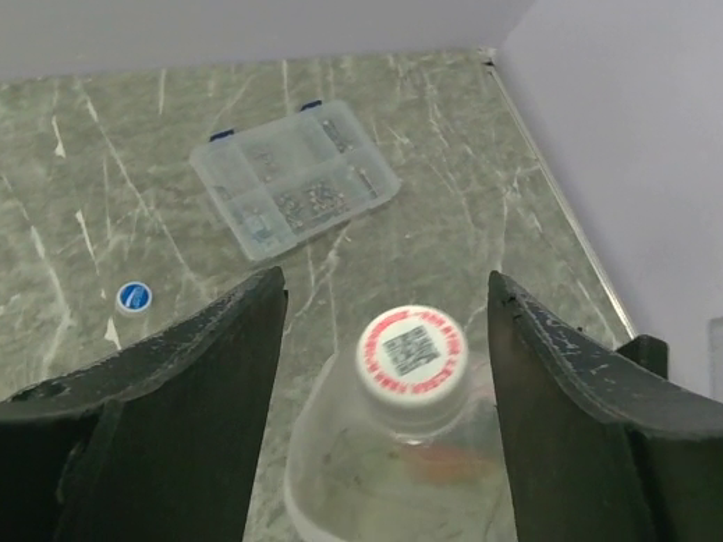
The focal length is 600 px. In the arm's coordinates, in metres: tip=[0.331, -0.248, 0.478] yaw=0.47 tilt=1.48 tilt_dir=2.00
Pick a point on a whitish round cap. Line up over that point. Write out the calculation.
Whitish round cap: at (414, 351)
Spot straight below the gripper: (155, 505)
Error right in the picture ≈ 0.013 m
Error up in the picture ≈ -0.012 m (measured in the arm's xy plane; from this camera angle, the point appears above the landing spot)
Picture right, in the arm's axes = (cos(yaw), sin(yaw)) = (cos(0.47), sin(0.47)) = (0.892, 0.453)
Picture up, in the arm's axes = (-sin(yaw), cos(yaw)) = (-0.453, 0.892)
Move = error right × picture right + error up × picture up = 0.013 × (0.892, 0.453) + (-0.012) × (-0.453, 0.892) = (0.017, -0.005) m
New position = tip + move = (0.331, -0.248) + (0.017, -0.005) = (0.348, -0.253) m
Length of the move = √(0.017² + (-0.005)²) = 0.018 m
Lined up to begin with (within 0.02 m)? 0.018 < 0.02, so yes
